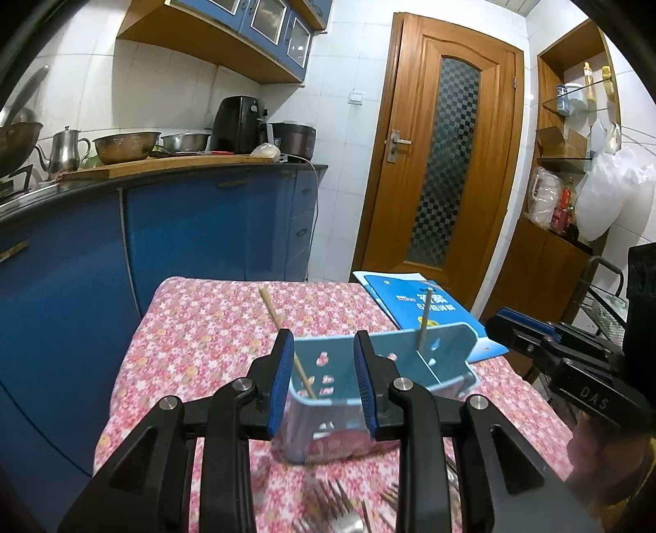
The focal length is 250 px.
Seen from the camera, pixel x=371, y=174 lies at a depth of 135 centimetres.
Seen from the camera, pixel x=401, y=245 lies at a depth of 140 centimetres.
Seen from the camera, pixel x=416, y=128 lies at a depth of 112 centimetres.
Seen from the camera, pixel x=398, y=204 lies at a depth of 130 centimetres.
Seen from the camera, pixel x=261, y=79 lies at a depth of 115 centimetres.
